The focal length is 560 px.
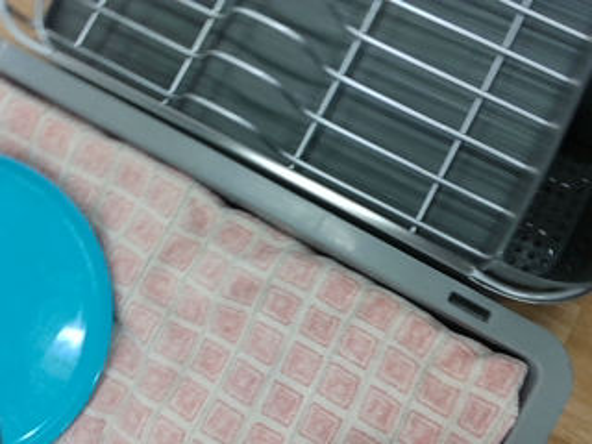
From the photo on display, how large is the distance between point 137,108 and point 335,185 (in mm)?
132

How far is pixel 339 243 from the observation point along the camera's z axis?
275 millimetres

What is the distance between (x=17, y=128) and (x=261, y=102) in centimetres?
14.7

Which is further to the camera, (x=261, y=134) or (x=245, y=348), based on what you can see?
(x=261, y=134)

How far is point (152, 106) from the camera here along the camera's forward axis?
0.294 m

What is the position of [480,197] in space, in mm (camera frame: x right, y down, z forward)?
(108, -15, 353)

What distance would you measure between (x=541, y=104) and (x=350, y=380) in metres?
0.210

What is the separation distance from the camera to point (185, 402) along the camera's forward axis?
0.296m

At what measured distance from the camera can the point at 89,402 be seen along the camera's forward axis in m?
0.301

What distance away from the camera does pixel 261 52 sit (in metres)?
0.384

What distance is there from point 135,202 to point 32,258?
0.206 ft

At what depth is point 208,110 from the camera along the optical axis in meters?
0.382

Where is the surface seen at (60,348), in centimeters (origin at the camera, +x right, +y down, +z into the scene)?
(-13.0, 6.8, 30.1)

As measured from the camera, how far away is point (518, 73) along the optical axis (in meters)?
0.363

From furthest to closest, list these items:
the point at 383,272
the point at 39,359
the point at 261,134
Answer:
the point at 261,134 > the point at 39,359 > the point at 383,272

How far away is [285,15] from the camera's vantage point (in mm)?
386

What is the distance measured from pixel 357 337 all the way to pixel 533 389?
3.34 inches

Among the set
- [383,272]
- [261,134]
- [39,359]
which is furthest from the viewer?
[261,134]

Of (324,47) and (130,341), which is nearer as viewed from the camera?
(130,341)

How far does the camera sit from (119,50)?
39.8 cm

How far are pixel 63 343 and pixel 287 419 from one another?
0.409 ft

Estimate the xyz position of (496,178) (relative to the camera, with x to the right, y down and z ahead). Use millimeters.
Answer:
(119, -26, 354)

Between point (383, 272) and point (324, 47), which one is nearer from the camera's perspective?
point (383, 272)
